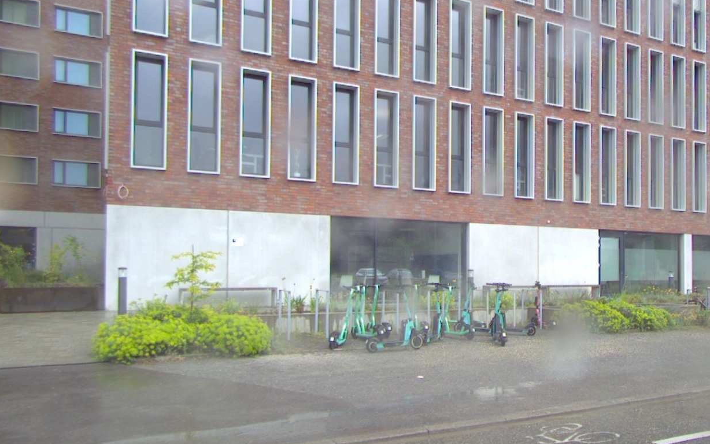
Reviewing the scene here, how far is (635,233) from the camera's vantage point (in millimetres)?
25304

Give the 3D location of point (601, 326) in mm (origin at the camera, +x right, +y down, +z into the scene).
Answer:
(6230, 2534, 13662)

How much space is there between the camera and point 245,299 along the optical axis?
13.8 meters

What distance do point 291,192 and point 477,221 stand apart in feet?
21.4

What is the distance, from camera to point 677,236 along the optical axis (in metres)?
23.0

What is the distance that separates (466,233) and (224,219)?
25.9 feet

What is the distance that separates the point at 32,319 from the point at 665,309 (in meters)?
15.7

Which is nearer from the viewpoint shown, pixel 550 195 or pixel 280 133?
pixel 280 133

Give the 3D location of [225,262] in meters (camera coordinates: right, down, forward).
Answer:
(-3.50, 1.08, 16.14)

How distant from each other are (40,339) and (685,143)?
2406cm

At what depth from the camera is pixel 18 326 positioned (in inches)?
426

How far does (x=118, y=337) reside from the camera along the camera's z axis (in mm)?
9244

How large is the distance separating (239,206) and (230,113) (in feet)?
8.19

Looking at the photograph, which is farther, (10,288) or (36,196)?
(36,196)

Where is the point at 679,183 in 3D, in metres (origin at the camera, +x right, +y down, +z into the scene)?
(13.86, -1.61, 23.05)

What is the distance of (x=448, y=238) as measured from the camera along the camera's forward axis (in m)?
20.1

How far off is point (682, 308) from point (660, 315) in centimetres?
167

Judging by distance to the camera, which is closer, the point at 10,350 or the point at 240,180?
the point at 10,350

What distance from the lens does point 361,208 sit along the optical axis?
58.0 feet

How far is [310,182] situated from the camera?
1712 centimetres

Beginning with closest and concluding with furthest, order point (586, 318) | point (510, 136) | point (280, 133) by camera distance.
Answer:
point (586, 318)
point (280, 133)
point (510, 136)

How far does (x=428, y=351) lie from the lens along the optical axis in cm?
993

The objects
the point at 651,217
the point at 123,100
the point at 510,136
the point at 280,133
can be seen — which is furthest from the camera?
the point at 651,217
